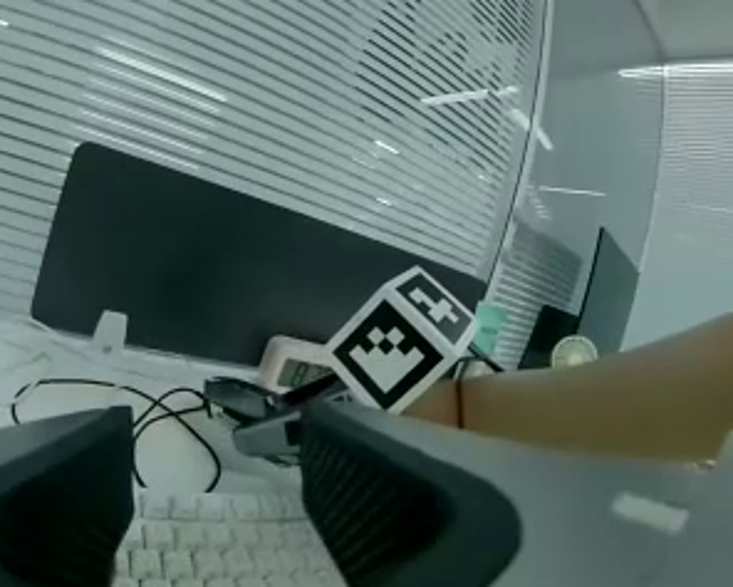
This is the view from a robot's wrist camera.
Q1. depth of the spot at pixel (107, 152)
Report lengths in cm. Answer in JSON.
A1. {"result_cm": 32.8}

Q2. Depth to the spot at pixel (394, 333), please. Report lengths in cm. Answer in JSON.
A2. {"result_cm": 23.9}

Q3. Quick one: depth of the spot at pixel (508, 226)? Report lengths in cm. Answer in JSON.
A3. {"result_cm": 89.4}

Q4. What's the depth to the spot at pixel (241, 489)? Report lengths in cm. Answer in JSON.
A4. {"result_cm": 31.2}

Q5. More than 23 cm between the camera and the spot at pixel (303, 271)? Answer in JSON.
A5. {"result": true}

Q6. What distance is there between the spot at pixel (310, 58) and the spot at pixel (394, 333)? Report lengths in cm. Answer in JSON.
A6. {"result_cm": 48.6}

